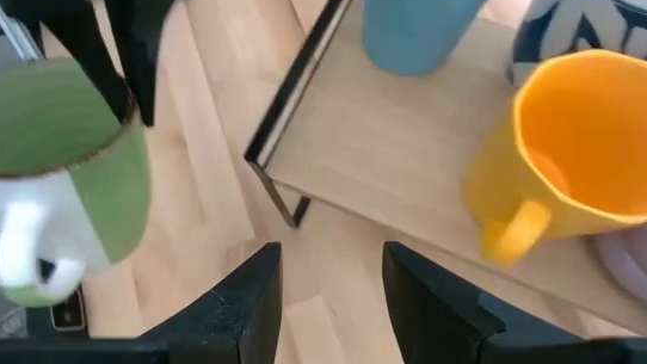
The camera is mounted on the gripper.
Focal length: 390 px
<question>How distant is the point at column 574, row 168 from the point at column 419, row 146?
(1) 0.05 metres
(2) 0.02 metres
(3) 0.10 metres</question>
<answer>3</answer>
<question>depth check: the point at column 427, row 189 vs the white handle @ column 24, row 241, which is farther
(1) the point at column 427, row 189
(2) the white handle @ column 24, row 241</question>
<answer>1</answer>
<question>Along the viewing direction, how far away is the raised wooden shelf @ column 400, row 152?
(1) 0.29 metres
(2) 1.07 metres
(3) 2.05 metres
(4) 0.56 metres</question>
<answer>1</answer>
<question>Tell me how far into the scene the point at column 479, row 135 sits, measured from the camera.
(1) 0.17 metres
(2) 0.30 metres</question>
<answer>2</answer>
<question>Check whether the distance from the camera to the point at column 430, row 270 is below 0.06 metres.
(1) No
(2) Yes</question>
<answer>1</answer>
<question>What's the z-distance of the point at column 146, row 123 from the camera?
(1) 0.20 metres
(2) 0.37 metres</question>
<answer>1</answer>
